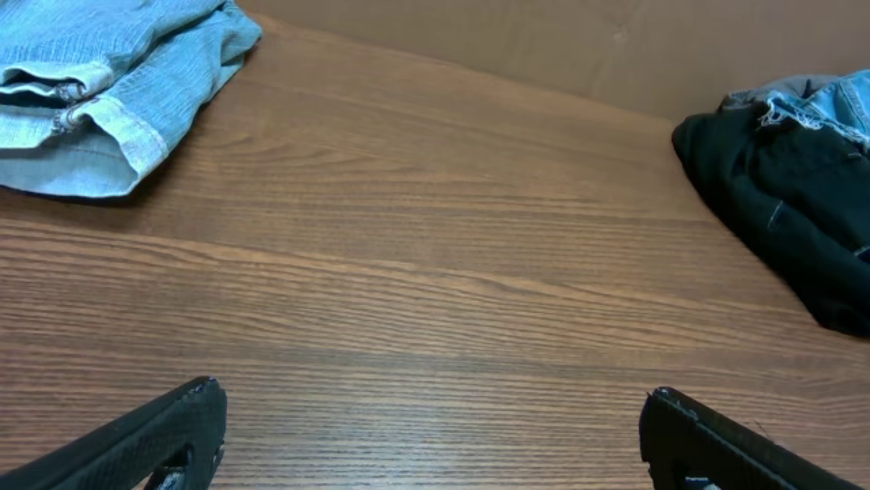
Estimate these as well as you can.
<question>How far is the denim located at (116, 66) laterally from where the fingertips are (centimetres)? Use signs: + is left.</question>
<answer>+19.7</answer>
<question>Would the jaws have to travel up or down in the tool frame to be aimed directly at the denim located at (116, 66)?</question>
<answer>up</answer>
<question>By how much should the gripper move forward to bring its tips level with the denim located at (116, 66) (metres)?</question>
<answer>0.219</answer>
